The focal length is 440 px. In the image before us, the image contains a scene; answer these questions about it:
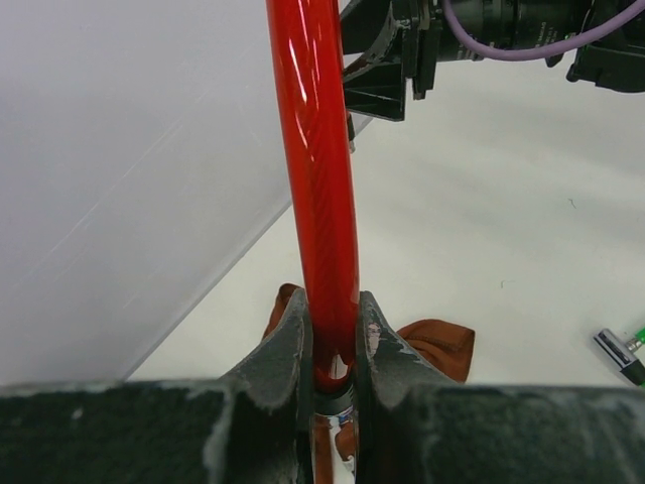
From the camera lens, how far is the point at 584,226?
20.02 inches

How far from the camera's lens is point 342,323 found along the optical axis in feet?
0.36

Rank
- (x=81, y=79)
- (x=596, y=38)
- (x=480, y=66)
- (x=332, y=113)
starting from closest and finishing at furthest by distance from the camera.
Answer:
(x=332, y=113) < (x=596, y=38) < (x=81, y=79) < (x=480, y=66)

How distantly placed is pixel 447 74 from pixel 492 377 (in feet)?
1.74

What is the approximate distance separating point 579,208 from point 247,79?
1.658ft

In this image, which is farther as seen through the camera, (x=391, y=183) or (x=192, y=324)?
(x=192, y=324)

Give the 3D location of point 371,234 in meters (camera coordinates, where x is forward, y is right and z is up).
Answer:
(0.666, 0.075, 0.011)

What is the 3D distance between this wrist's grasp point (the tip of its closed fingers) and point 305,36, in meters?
0.09

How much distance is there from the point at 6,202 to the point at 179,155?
228 mm

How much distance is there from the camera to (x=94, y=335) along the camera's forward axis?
29.20 inches

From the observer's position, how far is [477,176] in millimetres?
621

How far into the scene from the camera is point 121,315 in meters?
0.75

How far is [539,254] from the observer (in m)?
0.52

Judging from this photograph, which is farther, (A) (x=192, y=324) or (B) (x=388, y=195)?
(A) (x=192, y=324)

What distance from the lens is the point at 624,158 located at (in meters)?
0.52

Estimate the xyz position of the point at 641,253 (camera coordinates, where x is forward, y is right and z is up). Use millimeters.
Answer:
(461, 353, -13)

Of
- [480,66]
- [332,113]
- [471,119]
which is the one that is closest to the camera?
[332,113]

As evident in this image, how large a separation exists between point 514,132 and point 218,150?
45.6 cm

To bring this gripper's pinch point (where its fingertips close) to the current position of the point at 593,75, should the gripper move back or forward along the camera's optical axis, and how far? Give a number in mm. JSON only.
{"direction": "forward", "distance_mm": 150}

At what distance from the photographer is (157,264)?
29.24 inches

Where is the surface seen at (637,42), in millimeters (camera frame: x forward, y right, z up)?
(277, 209, 132)

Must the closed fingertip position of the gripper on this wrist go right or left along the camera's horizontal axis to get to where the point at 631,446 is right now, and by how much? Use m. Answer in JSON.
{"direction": "right", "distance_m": 0.017}

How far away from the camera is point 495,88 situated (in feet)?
2.26

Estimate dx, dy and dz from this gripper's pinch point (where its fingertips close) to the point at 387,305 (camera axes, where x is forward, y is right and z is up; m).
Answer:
(0.441, 0.084, -0.067)

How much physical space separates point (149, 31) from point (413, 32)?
1.410 ft

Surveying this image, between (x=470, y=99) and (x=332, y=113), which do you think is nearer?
(x=332, y=113)
